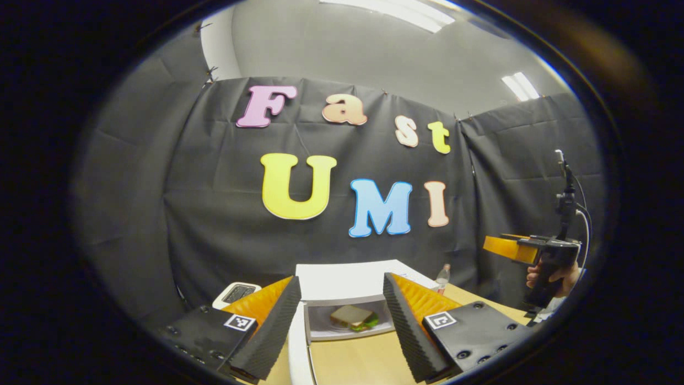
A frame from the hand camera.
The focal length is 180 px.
**Question:** what is distance of the surface at (x=432, y=202) to the camera
Answer in metres. Reply in plain English.
**Answer:** In this image, the depth of the surface at (x=432, y=202) is roughly 0.990 m.

**Question:** Report the point-to-point distance between the white toaster near (x=236, y=293) and the surface at (x=454, y=87). Answer in metres. Reply in plain English.
**Answer:** Measured point to point, the white toaster near (x=236, y=293) and the surface at (x=454, y=87) are 2.857 m apart.

**Question:** depth from camera for the white microwave near (x=350, y=278)
Answer in metres. Reply in plain English.
**Answer:** From the viewpoint of this photo, the white microwave near (x=350, y=278) is 0.521 m away.

**Question:** Out of the sandwich near (x=351, y=316) and the surface at (x=357, y=242), which is closer in? Reply in plain English.
**Answer:** For the sandwich near (x=351, y=316) versus the surface at (x=357, y=242), closer to the camera is the sandwich near (x=351, y=316).

**Question:** I'm trying to figure out if the surface at (x=313, y=75) or the white toaster near (x=236, y=293) is closer to the camera. Which? Reply in plain English.
**Answer:** Of the surface at (x=313, y=75) and the white toaster near (x=236, y=293), the camera is closer to the white toaster near (x=236, y=293).

**Question:** Please report the distance between the lens and the bottle near (x=442, y=276). Answer in metres. Reply in plain English.
**Answer:** In this image, the depth of the bottle near (x=442, y=276) is roughly 0.651 m.

